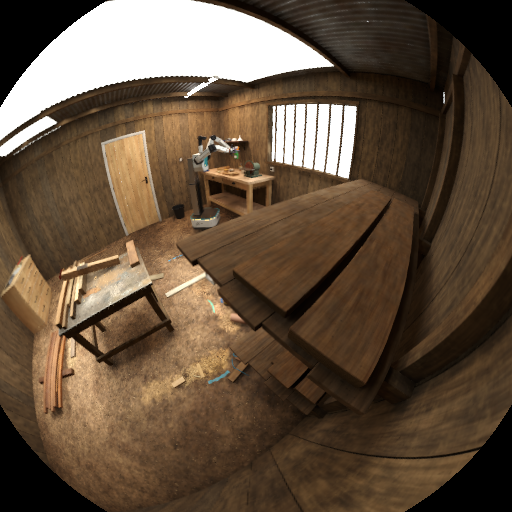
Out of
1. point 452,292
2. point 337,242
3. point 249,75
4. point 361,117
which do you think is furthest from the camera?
point 249,75

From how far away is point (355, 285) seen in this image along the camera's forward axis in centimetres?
42.4

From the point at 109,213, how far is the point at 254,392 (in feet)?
12.592

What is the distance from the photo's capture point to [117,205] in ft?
8.929

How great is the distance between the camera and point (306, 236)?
634mm

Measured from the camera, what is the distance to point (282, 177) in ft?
9.380

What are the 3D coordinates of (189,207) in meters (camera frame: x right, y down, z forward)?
(-1.597, -1.165, 3.975)

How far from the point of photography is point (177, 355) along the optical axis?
138.7cm

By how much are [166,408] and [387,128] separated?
140.65 inches

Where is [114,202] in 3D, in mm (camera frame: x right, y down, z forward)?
(-2814, -1064, 2653)

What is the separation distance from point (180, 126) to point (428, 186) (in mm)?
4241

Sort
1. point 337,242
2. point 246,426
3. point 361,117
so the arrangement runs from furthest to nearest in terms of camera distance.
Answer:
point 361,117 → point 246,426 → point 337,242

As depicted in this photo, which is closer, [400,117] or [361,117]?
[400,117]

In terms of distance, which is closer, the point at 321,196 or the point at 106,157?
the point at 321,196

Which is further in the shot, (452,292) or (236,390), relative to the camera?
(236,390)

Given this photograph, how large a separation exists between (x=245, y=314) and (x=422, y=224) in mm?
2008

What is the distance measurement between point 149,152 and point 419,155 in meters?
4.323

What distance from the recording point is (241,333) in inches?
63.80

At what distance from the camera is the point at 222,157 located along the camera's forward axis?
12.572 ft

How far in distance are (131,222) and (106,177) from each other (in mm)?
1136

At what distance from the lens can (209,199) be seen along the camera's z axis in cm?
400.8

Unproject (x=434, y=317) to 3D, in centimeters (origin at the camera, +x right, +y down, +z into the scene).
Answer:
(57.8, 19.9, 34.4)

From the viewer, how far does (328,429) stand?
45.6 cm
